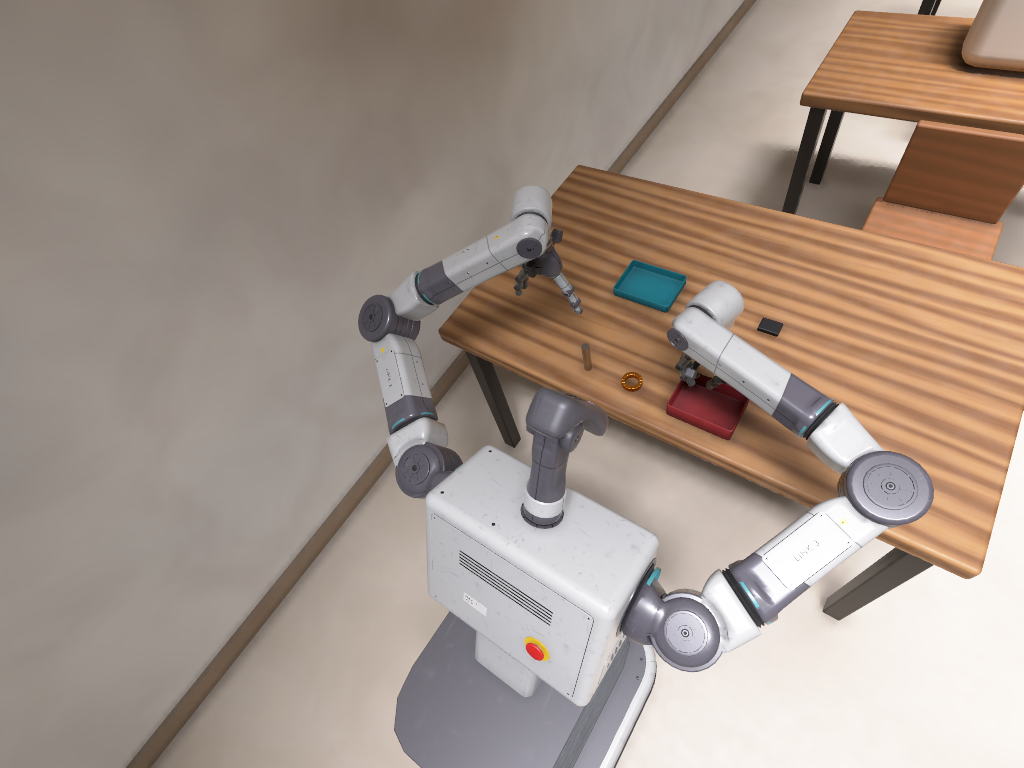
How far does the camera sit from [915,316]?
1.265 meters

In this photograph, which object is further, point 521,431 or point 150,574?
point 521,431

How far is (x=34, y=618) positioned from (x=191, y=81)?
1.271m

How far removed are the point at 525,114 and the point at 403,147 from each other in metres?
0.656

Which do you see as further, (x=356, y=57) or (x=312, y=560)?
(x=312, y=560)

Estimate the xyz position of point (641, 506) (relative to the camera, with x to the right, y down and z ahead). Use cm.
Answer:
(45.6, 43.2, 189.2)

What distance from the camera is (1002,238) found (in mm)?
2214

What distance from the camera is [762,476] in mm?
1132

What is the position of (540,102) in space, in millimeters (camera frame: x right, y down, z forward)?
(112, -1105, 2108)

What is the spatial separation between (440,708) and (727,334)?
86.4cm

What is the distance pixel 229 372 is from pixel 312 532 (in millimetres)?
790

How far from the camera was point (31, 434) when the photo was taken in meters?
1.112

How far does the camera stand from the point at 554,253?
1068 millimetres

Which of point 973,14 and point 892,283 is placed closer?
point 892,283

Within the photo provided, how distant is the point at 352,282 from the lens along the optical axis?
166.9 centimetres

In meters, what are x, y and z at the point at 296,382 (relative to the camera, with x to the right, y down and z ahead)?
(-0.658, -0.005, 1.639)

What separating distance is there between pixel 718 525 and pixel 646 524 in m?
0.235

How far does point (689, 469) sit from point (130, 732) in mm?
1973

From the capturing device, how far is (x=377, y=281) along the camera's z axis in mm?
1756

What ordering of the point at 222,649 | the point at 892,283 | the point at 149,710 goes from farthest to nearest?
the point at 222,649
the point at 149,710
the point at 892,283

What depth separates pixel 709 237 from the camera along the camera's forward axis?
5.006 feet

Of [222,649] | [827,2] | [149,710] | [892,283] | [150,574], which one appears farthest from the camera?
[827,2]

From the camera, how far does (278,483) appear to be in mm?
1740
